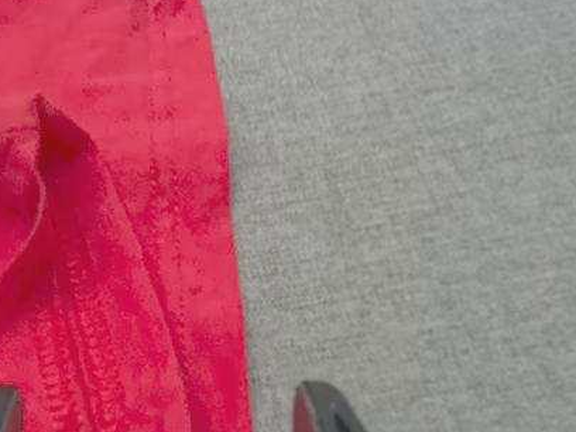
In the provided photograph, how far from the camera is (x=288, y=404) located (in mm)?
124

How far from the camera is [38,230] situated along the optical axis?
14.5 cm

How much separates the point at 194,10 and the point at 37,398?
12.4 cm

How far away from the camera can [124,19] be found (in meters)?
0.202

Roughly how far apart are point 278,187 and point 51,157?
5.2 cm

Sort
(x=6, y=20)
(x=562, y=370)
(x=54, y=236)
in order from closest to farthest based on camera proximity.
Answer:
(x=562, y=370) < (x=54, y=236) < (x=6, y=20)

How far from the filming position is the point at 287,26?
202 mm

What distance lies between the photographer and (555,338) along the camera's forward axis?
0.132 meters

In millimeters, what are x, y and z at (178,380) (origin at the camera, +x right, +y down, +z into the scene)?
(-19, 29, 122)

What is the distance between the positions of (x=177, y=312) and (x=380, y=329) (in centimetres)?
3.8

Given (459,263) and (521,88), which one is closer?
(459,263)

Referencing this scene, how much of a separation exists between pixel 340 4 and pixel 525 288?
0.336 ft

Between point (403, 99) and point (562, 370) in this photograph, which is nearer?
point (562, 370)

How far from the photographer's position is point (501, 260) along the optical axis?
0.473 feet

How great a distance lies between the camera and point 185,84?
18.0 centimetres

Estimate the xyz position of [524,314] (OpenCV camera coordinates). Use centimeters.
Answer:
(4.2, 1.8, 13.6)

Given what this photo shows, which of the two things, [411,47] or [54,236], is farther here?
[411,47]

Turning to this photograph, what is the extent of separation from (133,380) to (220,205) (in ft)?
0.149

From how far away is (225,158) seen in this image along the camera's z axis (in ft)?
0.529

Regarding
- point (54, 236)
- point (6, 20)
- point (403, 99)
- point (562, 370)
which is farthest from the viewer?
point (6, 20)

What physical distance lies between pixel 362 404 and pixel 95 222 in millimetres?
68

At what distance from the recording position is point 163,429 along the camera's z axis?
0.383 feet

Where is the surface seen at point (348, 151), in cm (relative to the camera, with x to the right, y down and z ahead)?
(1.2, -1.4, 16.6)
